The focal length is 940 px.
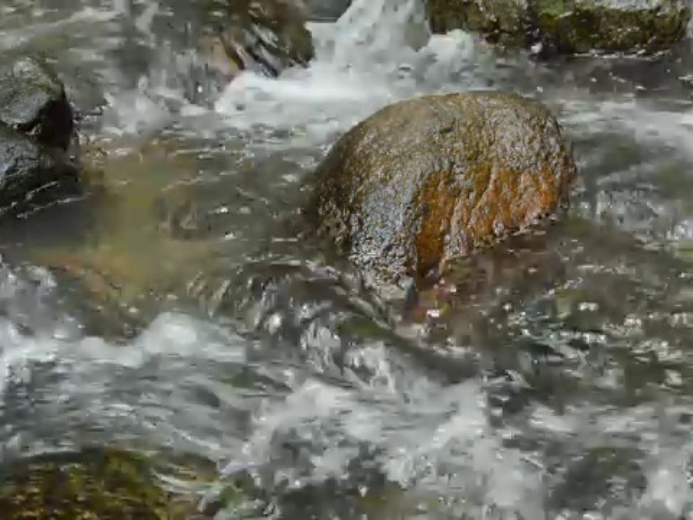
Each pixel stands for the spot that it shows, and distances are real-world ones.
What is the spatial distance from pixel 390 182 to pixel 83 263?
161cm

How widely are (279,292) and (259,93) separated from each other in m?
2.38

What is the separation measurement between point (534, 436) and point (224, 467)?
4.13 ft

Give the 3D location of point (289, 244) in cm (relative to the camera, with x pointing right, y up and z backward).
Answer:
(-30, 8, -491)

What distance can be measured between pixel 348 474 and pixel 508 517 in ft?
2.05

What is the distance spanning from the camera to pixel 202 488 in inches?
135

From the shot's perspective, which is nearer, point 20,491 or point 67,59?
point 20,491

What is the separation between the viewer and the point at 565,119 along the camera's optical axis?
6.14m

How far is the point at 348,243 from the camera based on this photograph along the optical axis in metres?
4.71

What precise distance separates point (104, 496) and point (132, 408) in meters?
0.83

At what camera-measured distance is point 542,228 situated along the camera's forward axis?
4939 mm

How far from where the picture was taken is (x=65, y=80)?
6539mm

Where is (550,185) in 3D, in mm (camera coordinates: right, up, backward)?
(1091, 397, -5061)

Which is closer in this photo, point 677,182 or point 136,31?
point 677,182

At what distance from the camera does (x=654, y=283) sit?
462 centimetres

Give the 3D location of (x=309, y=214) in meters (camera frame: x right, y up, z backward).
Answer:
(-0.20, 0.24, -5.04)

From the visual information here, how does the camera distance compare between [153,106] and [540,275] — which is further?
[153,106]

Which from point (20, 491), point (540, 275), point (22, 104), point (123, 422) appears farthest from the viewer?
point (22, 104)

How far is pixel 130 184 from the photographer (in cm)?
540

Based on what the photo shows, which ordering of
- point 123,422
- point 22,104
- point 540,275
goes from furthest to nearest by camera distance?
point 22,104
point 540,275
point 123,422

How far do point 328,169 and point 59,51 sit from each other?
2986 mm

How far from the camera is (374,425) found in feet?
12.8

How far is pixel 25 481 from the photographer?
10.9 feet
